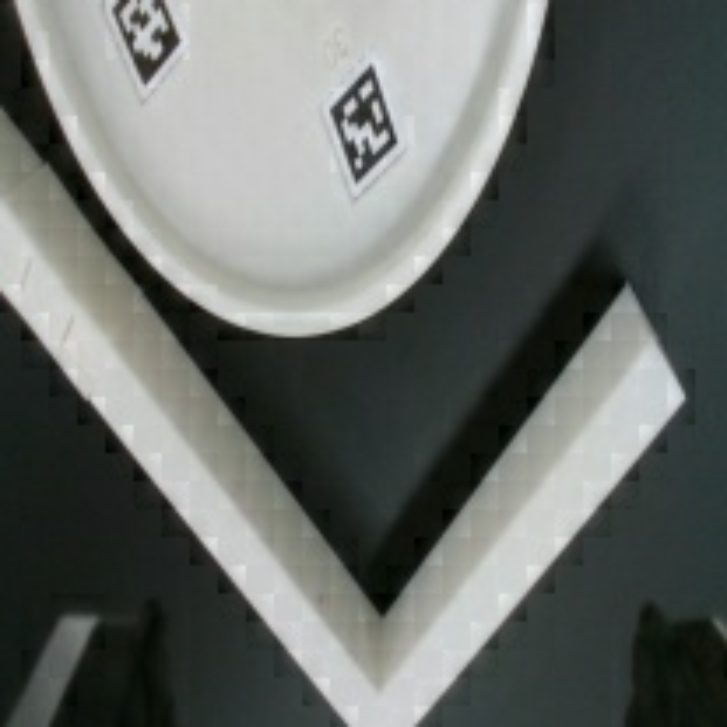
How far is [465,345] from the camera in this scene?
243 millimetres

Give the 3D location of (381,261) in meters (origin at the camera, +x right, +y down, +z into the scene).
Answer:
(0.007, -0.024, 0.230)

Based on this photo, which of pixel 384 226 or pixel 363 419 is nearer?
pixel 384 226

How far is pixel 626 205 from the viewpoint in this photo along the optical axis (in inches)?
8.70

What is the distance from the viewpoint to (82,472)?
11.21 inches

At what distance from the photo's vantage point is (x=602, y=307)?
0.23 meters

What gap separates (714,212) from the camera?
0.22m

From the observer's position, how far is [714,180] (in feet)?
0.71

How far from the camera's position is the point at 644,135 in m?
0.21

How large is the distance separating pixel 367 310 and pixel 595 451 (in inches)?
3.79

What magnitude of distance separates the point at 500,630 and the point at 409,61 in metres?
0.17

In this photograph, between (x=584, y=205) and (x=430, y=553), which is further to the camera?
(x=430, y=553)

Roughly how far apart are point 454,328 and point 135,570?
0.19m

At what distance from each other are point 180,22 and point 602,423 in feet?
0.61

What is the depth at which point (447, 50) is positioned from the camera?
0.21 meters

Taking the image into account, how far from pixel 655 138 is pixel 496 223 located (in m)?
0.06

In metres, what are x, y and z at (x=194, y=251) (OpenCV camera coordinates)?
(-0.073, -0.027, 0.240)

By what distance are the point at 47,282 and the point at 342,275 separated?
119mm

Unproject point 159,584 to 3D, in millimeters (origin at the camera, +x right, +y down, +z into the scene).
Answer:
(-110, 67, 300)

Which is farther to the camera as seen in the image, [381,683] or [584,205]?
[381,683]

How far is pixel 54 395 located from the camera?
0.27 meters
